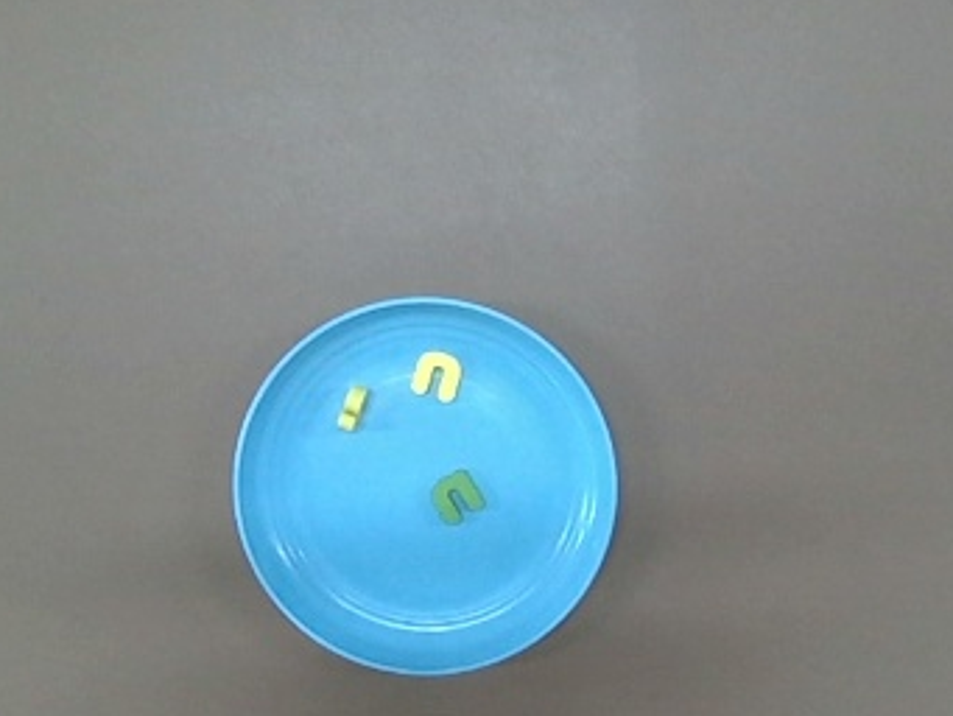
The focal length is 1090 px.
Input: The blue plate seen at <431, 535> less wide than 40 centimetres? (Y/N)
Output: Y.
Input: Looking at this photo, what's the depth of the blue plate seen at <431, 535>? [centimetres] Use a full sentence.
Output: Seen from the camera, the blue plate seen at <431, 535> lies at a depth of 58.0 centimetres.
